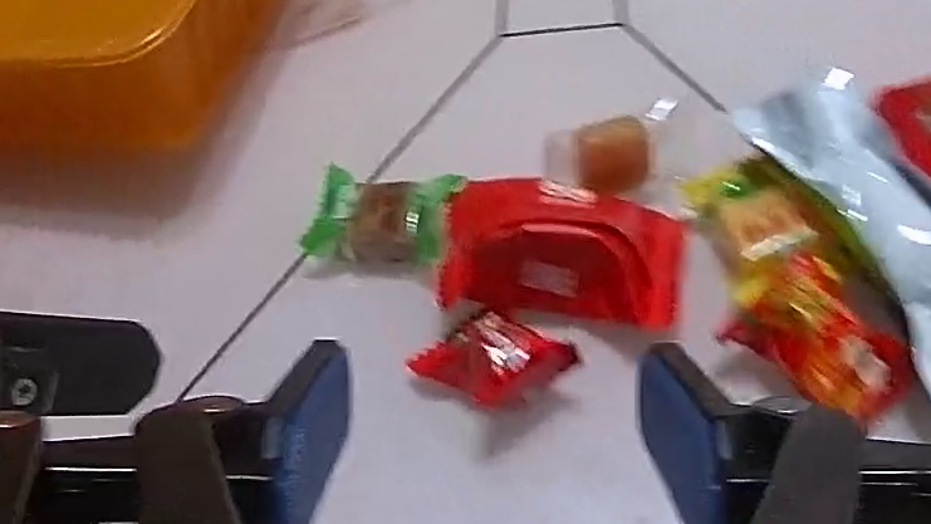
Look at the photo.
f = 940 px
Input: Based on the image, is the large red packet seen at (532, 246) less than 2.6 inches across?
Output: yes
Input: Toward the red candy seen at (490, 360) in the image: is the large red packet moved up or down?
Output: down
